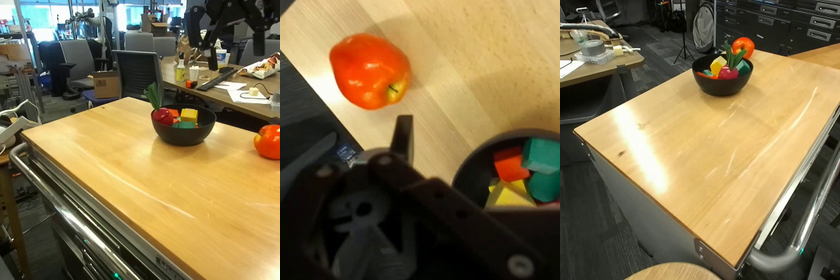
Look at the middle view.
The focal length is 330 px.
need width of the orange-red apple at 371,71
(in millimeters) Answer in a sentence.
That'd be about 76 mm.
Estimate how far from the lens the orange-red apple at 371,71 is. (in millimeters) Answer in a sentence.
It's roughly 325 mm from the lens.
